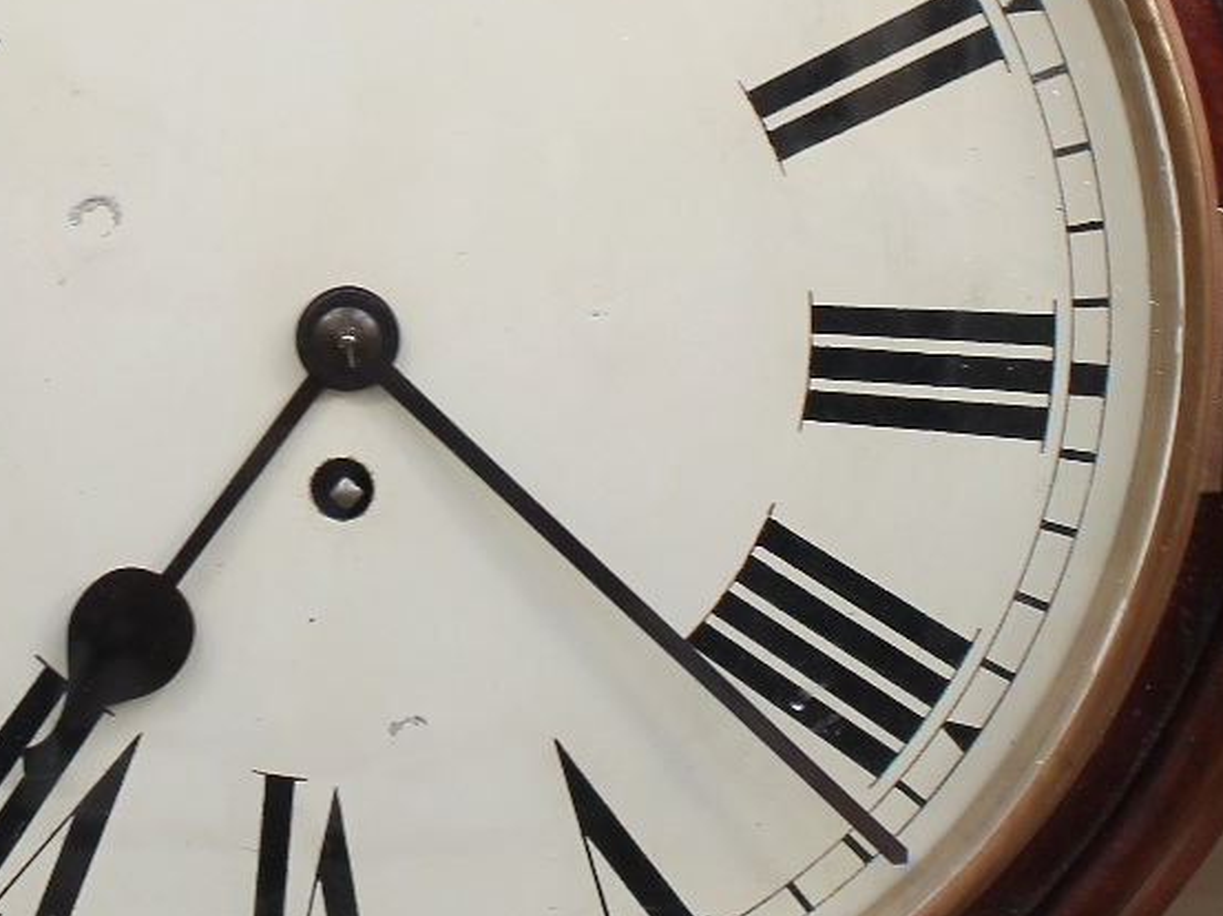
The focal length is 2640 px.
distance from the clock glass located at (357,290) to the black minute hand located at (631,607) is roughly 83 millimeters
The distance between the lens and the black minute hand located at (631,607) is 522 millimeters.
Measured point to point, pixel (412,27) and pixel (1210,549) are 186 millimeters apart.
